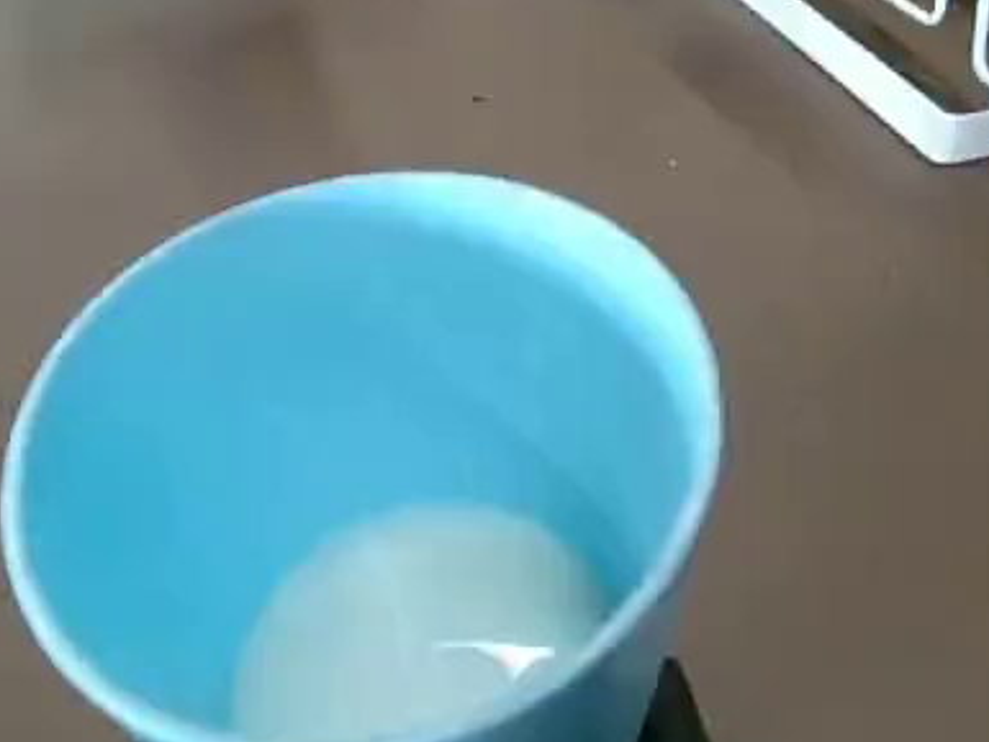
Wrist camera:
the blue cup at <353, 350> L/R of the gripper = Left
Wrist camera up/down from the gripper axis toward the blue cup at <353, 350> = Up
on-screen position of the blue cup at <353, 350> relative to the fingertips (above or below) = Above
